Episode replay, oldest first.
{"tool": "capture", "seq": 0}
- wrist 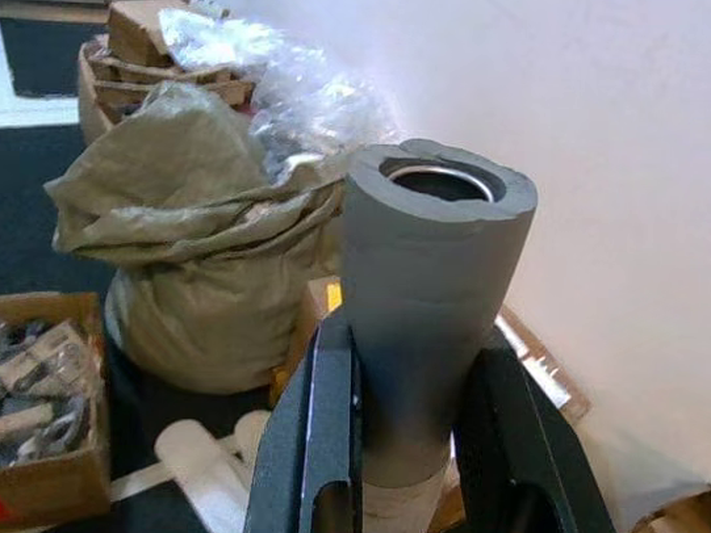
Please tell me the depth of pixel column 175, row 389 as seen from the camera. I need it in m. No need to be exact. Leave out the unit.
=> 1.02
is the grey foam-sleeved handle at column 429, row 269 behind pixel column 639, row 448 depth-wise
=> no
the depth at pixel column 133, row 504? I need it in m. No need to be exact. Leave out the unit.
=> 0.85
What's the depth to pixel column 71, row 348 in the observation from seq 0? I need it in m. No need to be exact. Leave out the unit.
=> 0.92
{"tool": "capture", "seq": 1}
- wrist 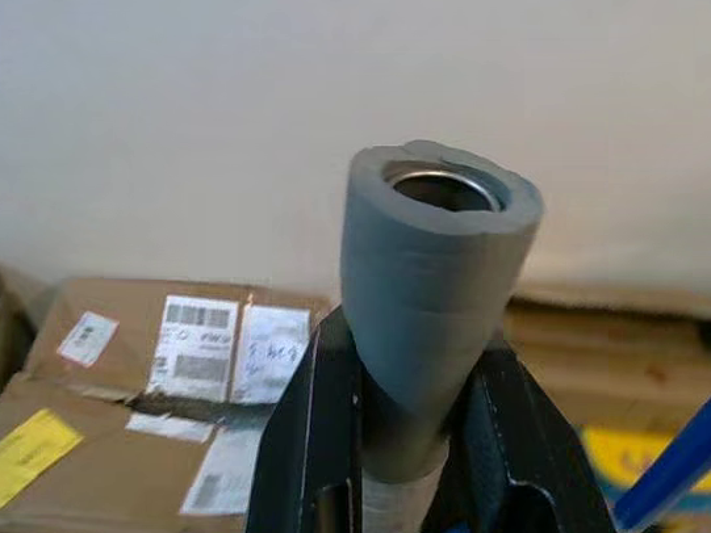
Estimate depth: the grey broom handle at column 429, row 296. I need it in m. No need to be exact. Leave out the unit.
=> 0.06
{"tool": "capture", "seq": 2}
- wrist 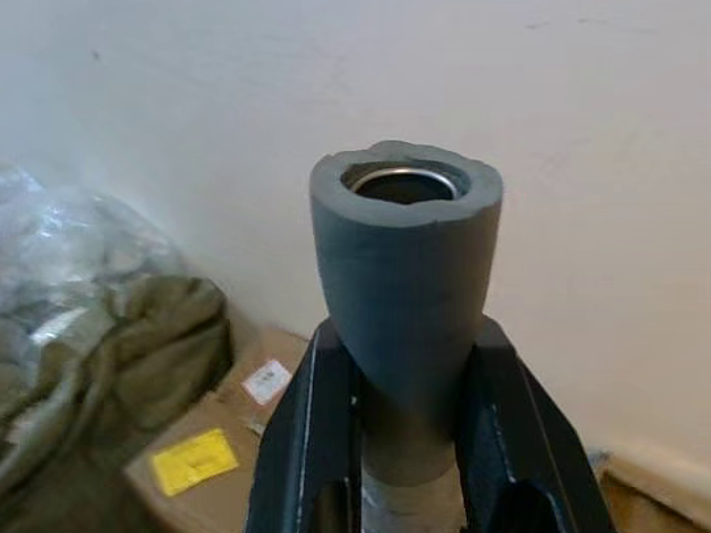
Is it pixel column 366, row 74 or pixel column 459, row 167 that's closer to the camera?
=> pixel column 459, row 167
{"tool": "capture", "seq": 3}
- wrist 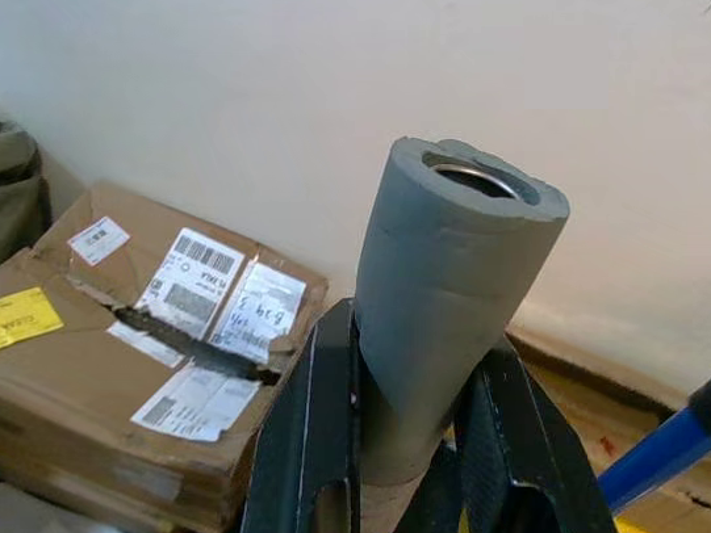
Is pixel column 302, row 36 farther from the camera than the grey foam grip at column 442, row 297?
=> yes
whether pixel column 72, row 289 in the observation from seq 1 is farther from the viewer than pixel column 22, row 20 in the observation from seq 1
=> yes
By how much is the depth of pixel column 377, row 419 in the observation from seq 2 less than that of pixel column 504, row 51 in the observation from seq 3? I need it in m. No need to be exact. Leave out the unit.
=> 0.38
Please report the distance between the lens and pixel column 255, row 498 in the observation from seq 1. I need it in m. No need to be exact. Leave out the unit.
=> 0.07
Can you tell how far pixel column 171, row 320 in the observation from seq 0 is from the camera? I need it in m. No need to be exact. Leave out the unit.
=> 0.88
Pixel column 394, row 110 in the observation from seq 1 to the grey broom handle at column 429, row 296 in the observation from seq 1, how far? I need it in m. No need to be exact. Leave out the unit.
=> 0.45
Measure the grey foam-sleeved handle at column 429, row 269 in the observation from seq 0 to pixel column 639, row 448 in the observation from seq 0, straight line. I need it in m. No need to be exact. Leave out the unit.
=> 0.82
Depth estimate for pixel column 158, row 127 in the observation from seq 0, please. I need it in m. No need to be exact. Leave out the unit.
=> 0.83
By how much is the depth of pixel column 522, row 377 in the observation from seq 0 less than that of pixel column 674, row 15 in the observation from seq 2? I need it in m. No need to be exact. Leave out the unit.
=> 0.26
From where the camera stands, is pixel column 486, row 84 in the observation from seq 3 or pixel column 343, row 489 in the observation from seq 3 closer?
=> pixel column 343, row 489 in the observation from seq 3
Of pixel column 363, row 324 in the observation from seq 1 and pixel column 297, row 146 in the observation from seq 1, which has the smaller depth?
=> pixel column 363, row 324 in the observation from seq 1
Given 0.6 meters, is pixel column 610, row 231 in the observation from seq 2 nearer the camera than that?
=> yes
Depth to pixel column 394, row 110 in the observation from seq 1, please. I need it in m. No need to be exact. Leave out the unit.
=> 0.49
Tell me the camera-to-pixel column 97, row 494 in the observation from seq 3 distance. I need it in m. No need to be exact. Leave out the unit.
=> 0.67
